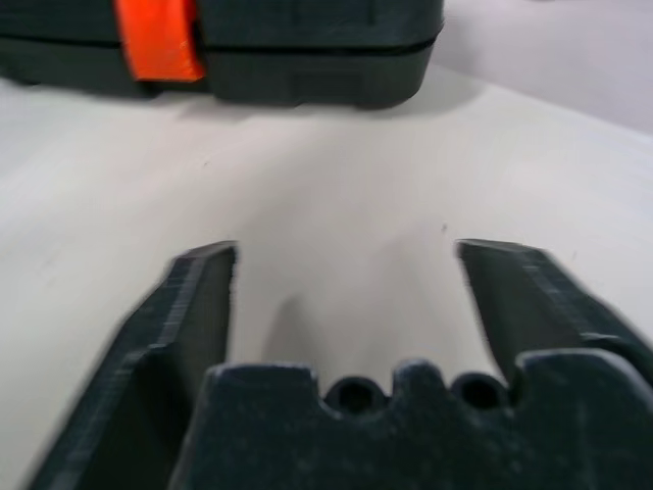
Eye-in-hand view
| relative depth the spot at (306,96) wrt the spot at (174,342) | 0.12 metres |
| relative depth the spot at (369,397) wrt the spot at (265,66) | -0.11 metres |
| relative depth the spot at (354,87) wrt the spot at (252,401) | 0.13 metres |
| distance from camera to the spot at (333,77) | 0.18 metres |
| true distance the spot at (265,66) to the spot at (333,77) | 0.03 metres |
